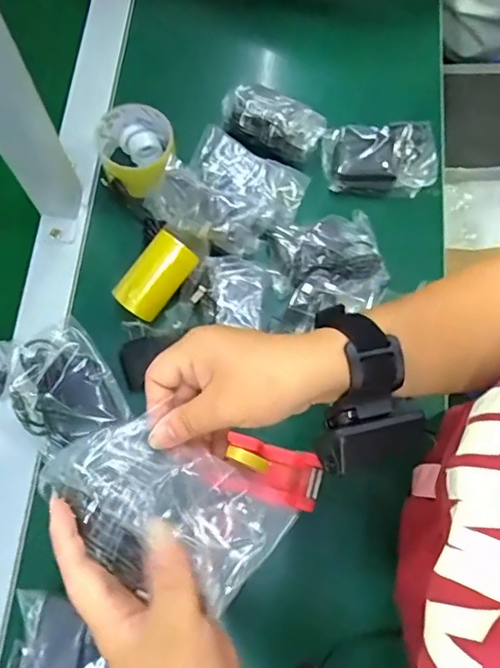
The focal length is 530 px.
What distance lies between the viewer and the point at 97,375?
508 millimetres

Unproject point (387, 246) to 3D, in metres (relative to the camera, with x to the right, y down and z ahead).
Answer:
(0.190, -0.120, 0.731)

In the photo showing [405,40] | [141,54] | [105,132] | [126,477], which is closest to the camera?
[126,477]

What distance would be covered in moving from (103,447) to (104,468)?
13 mm

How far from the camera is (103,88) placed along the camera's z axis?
2.131 ft

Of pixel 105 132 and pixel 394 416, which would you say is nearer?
pixel 394 416

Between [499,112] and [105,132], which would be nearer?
[105,132]

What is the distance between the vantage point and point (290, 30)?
0.76m

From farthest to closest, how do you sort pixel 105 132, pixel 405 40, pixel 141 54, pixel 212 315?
pixel 405 40 → pixel 141 54 → pixel 105 132 → pixel 212 315

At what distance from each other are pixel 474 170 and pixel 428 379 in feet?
2.70

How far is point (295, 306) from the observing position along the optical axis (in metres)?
0.54

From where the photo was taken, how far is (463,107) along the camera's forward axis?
2.833 ft

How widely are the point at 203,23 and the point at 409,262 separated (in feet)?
1.41

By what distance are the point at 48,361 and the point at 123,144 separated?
261 mm

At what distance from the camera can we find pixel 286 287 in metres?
0.57

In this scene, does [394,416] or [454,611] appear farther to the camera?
[394,416]

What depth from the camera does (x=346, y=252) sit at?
1.842ft

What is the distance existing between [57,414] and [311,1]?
62.5 cm

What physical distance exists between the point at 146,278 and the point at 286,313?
144 mm

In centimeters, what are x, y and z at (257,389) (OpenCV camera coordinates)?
(0.4, 3.1, 29.8)

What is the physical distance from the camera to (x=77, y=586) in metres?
0.27

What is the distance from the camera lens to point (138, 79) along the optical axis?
723 mm

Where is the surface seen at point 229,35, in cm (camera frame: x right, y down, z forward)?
(-2.9, -41.8, 74.2)
